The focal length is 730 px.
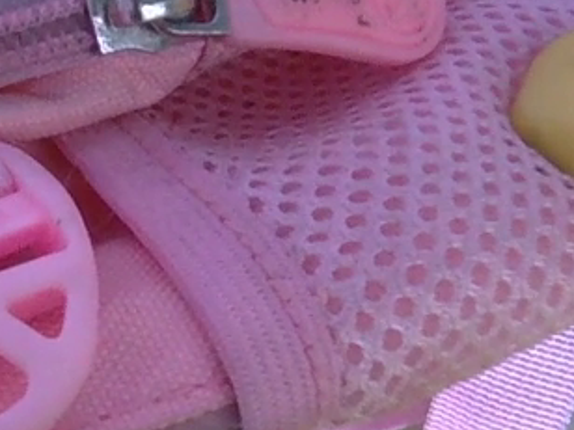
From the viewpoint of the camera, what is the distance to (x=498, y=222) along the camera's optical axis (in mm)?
81

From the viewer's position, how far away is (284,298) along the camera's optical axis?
0.235 feet

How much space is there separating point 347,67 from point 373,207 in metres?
0.024

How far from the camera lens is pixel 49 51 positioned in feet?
0.242

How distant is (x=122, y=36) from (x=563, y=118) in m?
0.048

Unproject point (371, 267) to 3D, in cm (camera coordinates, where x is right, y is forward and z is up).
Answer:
(0.8, 7.6, -0.5)

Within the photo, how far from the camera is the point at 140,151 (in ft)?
0.268

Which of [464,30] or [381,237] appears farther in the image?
[464,30]

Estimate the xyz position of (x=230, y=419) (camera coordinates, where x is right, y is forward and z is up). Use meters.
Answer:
(-0.005, 0.068, -0.019)

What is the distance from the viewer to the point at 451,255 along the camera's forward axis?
0.078 metres

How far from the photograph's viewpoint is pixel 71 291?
0.064 metres

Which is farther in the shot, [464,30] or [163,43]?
[464,30]

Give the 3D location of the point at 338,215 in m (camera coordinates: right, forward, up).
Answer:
(0.005, 0.079, 0.000)

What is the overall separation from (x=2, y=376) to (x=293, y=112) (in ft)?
0.157

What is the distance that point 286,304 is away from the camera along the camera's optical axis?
7.1 cm

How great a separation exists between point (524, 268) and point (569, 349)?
7.8cm

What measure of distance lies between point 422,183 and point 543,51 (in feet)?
0.080

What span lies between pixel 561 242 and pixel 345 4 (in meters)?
0.035

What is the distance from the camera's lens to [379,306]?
74 millimetres

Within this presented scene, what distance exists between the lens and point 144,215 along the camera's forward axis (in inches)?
3.00

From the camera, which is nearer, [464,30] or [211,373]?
[211,373]
